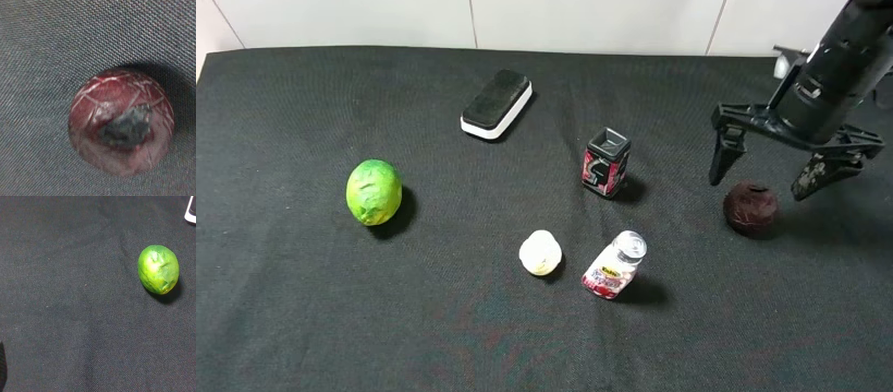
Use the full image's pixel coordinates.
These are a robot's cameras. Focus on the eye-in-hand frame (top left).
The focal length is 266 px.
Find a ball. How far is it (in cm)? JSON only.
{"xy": [122, 132], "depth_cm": 12.8}
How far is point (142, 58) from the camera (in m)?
0.164
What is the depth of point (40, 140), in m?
0.199
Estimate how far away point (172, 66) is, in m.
0.164
